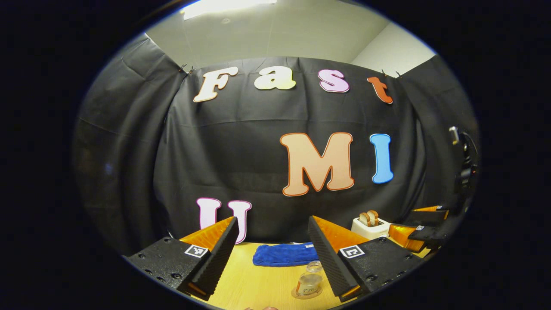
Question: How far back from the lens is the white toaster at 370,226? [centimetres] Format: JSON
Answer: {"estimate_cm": 38.4}

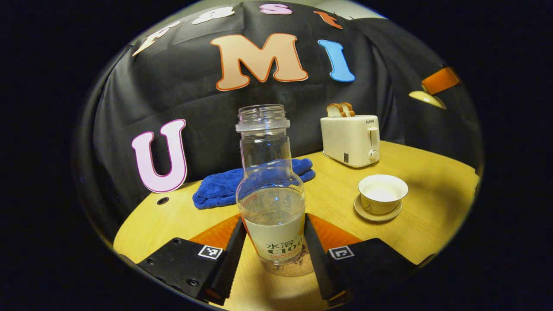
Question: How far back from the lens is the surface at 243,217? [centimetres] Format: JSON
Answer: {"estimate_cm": 10.1}

